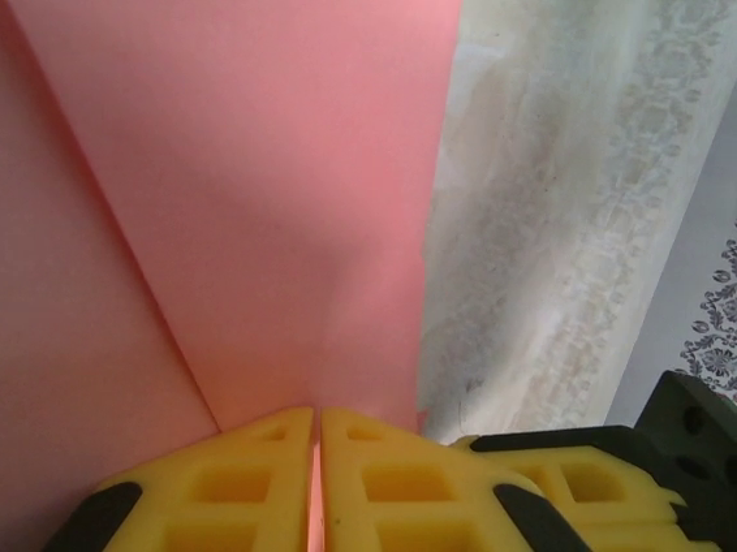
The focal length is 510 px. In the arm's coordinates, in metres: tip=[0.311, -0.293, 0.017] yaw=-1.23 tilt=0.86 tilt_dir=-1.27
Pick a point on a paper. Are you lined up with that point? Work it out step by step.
Paper: pixel (255, 175)
Going straight down, the gripper lands at: (307, 424)
Gap right in the image ≈ -0.009 m
Gap up in the image ≈ 0.051 m
Image right, in the arm's axes = (cos(yaw), sin(yaw)) = (cos(-1.23), sin(-1.23)) = (0.334, -0.942)
Image up, in the arm's axes = (-sin(yaw), cos(yaw)) = (0.942, 0.334)
Move = gap right × image right + gap up × image up = -0.009 × (0.334, -0.942) + 0.051 × (0.942, 0.334) = (0.045, 0.026) m
New position = tip + move = (0.311, -0.293) + (0.045, 0.026) = (0.356, -0.267) m
Distance to move = √(0.045² + 0.026²) = 0.052 m
Lined up (within 0.02 m)? 0.052 ≥ 0.02, so no
